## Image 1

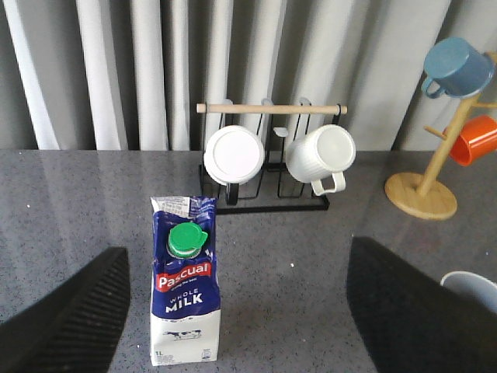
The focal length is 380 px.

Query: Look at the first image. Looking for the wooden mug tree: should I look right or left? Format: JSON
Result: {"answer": "right"}
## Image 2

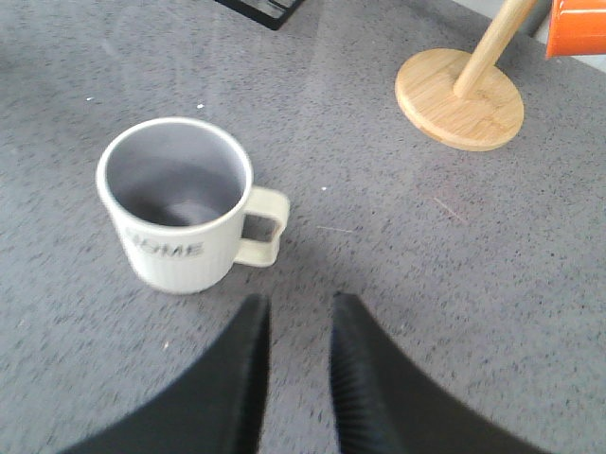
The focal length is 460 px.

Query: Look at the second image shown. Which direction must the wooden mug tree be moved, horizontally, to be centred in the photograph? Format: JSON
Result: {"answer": "left"}
